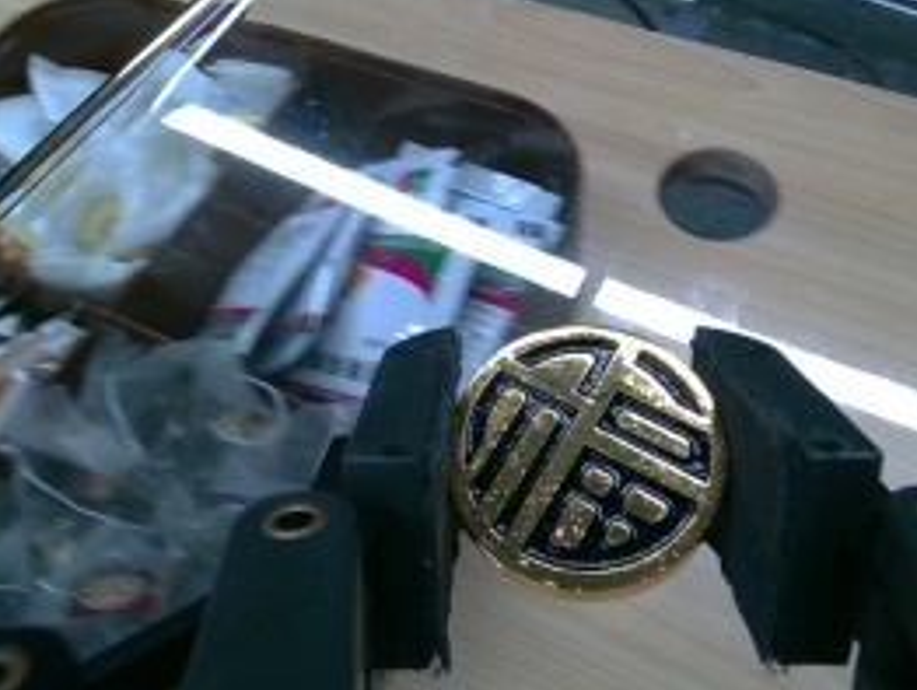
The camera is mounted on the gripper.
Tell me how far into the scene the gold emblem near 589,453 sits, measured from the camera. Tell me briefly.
Looking through the camera, the gold emblem near 589,453 is about 8 centimeters away.
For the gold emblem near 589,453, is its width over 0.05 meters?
Nope
